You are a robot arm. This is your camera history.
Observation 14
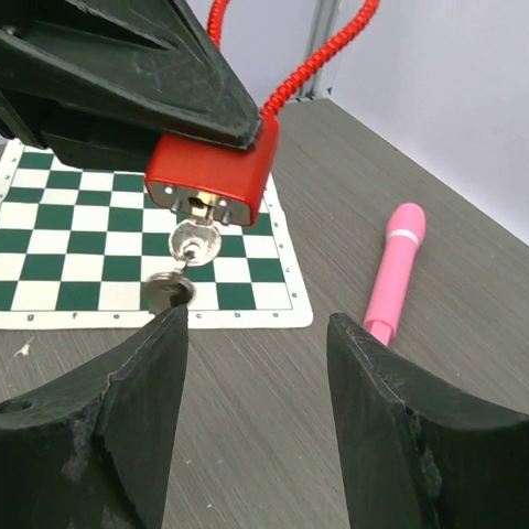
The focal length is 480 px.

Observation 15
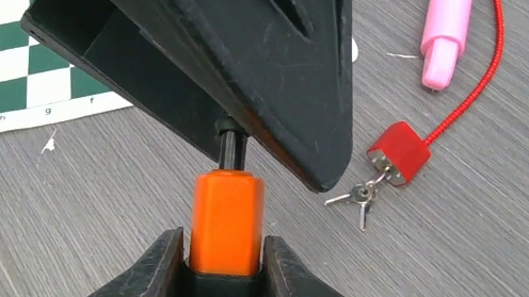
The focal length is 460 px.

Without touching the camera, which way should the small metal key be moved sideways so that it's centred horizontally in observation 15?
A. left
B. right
A
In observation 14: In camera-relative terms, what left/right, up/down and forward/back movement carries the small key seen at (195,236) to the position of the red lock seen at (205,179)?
Right 0.4 centimetres, then up 1.6 centimetres, then back 0.7 centimetres
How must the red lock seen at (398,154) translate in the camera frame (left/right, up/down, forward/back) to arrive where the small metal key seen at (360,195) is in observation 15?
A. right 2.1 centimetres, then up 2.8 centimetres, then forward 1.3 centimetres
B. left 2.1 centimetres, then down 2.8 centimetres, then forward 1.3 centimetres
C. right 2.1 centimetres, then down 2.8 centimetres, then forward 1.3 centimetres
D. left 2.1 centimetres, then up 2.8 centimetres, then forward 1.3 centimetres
B
